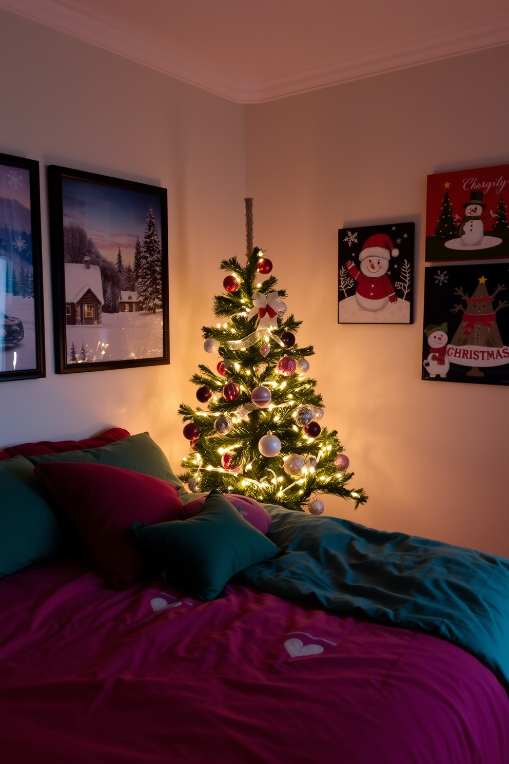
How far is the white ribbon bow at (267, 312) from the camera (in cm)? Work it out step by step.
Edge pixels: (250, 310), (286, 310)
True span ≈ 17.4 cm
Apparent span = 286 - 250 = 36 px
Focal length ≈ 630 px
Depth = focal length × true span / apparent span = 630 × 17.4 / 36 = 304.5 cm
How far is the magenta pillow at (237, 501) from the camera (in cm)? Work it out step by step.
Edge pixels: (182, 505), (271, 524)
True span ≈ 32.8 cm
Apparent span = √((271 - 182)² + (524 - 505)²) = 91 px
Depth = focal length × true span / apparent span = 630 × 32.8 / 91 = 227.1 cm
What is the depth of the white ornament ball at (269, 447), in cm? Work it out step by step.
Edge pixels: (257, 445), (281, 445)
True span ≈ 10.6 cm
Apparent span = 281 - 257 = 24 px
Depth = focal length × true span / apparent span = 630 × 10.6 / 24 = 278.2 cm
